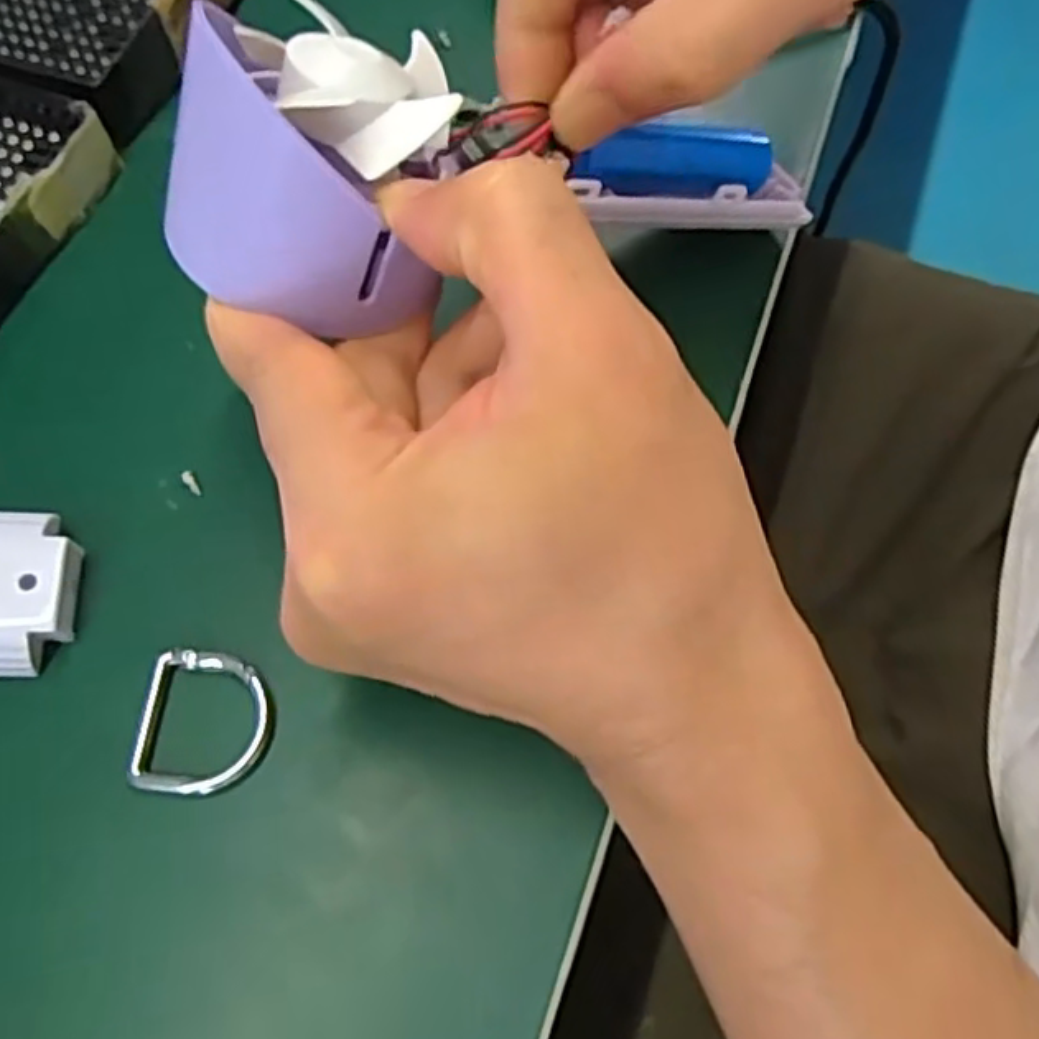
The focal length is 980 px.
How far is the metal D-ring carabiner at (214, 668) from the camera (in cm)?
23.2
